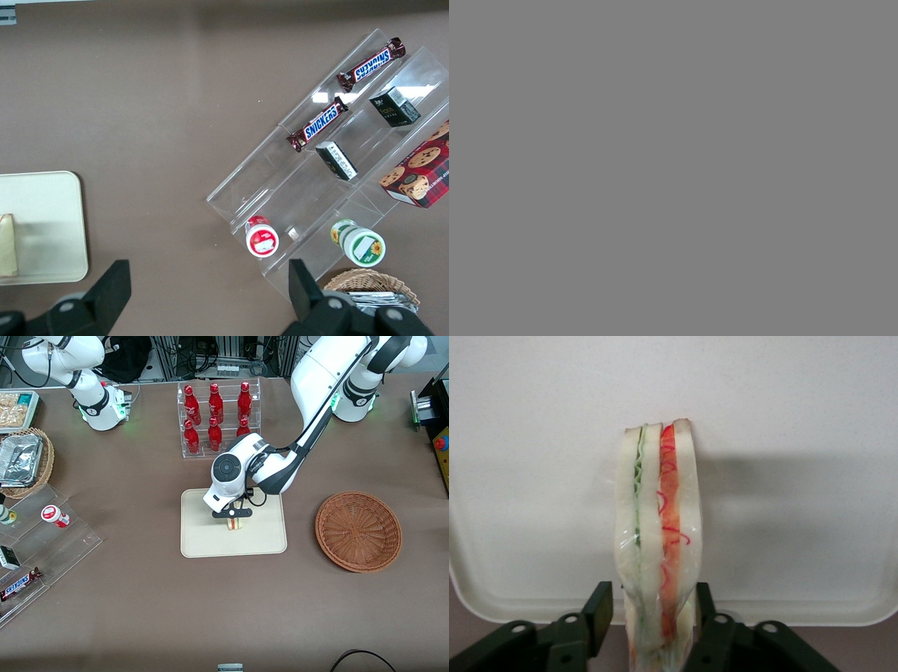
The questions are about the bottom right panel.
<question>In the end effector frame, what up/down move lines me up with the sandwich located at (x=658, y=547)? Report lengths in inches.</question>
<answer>I'd say 1.5 in up.</answer>
